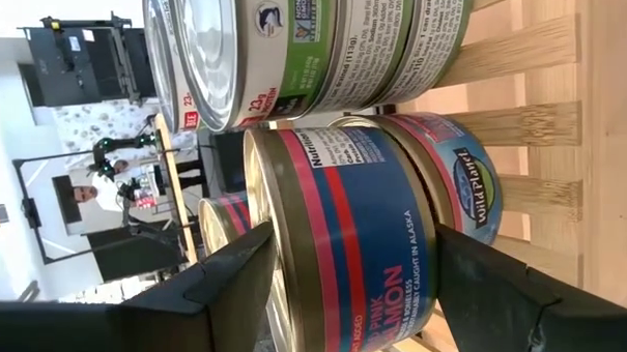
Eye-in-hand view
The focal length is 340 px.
hey which is further back, the point at (19, 255) or the point at (344, 174) Answer: point at (19, 255)
depth from camera for the green-labelled tins at pixel (298, 46)
Measure in centimetres. Leave out the unit. Answer: 9.6
What distance separates the point at (322, 195) from the camera (centimetres)? Leave out the unit. Answer: 9.0
Where along the depth axis is the point at (18, 148), counting from the camera (centimetres)? Leave out the unit. Answer: 297.9
What's the camera's distance to the point at (497, 39) (centimetres)? Leave out the unit. Answer: 12.2
How far from the camera would you say the point at (53, 237) is (centimetres)? Leave out the unit. Answer: 300.2
Could you check if the point at (511, 201) is closer to the camera than 30 centimeters? Answer: Yes.
Report the point-to-point distance between the green-labelled tins at pixel (298, 46) and the point at (344, 174). Measure in centimetres. Leave out the unit. Answer: 3.9
